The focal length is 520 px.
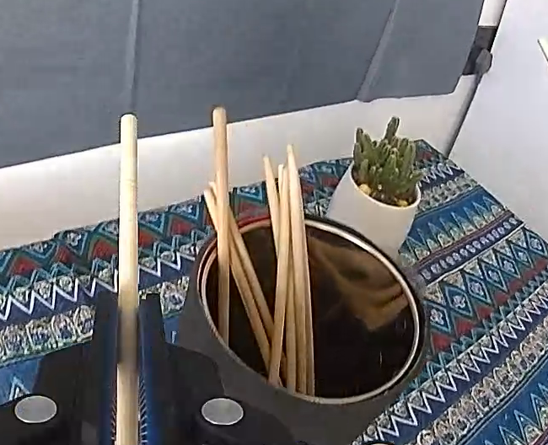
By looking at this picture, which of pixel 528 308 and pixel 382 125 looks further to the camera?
pixel 382 125

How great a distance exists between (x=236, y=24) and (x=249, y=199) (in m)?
0.172

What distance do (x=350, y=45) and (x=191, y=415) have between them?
0.593m

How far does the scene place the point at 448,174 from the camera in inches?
25.28

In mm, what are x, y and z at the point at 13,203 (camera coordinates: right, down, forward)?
(-256, -17, 468)

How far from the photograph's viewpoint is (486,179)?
912mm

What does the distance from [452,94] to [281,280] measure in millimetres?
721

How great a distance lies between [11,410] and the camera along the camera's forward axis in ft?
0.239

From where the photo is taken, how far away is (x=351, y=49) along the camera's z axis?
618mm

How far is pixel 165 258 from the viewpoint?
0.419 metres

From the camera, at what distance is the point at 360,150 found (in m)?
0.438

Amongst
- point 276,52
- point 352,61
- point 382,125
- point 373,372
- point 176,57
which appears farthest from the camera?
point 382,125

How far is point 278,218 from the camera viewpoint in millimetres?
239

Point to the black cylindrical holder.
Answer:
(311, 390)

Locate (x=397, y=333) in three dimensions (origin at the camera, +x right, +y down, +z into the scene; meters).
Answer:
(0.059, 0.051, 0.234)

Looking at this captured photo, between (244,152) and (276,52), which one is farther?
(244,152)

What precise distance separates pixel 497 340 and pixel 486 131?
21.31 inches

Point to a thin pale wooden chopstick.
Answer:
(129, 212)

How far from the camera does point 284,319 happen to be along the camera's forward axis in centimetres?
24.2
